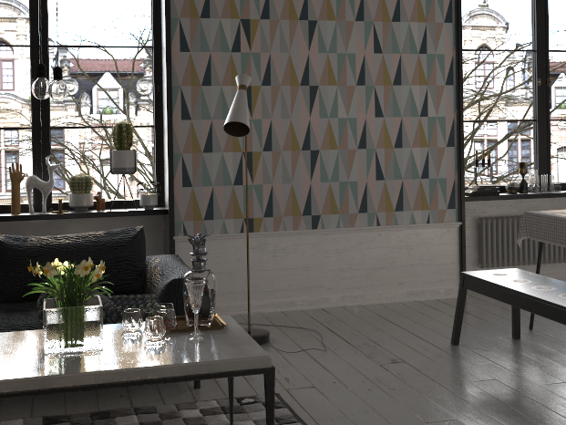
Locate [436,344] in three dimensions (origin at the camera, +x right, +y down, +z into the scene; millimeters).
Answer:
(947, 809, 5104)

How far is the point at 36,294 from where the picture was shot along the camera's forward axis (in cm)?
452

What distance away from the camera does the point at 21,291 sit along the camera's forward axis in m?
4.49

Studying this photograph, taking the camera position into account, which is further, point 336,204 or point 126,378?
point 336,204

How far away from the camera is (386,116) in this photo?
245 inches

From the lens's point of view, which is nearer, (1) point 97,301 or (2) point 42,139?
(1) point 97,301

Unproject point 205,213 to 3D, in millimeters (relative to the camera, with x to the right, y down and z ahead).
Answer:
(-567, 8, 5907)

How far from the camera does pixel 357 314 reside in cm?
597

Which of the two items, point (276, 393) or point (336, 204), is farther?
point (336, 204)

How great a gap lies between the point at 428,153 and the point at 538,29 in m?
1.52

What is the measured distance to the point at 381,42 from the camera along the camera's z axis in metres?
6.16

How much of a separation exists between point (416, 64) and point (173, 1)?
1.96 meters

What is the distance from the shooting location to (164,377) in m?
2.92

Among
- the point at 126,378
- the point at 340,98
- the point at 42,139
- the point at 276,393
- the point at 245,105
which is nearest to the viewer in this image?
the point at 126,378

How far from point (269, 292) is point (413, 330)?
3.84ft

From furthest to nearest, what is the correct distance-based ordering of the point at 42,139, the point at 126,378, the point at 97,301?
the point at 42,139 → the point at 97,301 → the point at 126,378

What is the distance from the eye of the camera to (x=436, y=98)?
6328 mm

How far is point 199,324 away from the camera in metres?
3.48

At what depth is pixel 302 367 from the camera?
15.3 ft

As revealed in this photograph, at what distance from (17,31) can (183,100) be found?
31330 millimetres

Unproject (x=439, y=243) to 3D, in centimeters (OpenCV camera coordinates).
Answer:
(124, 24, 644)

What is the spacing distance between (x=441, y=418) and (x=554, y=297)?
0.92 metres

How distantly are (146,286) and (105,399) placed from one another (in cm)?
76
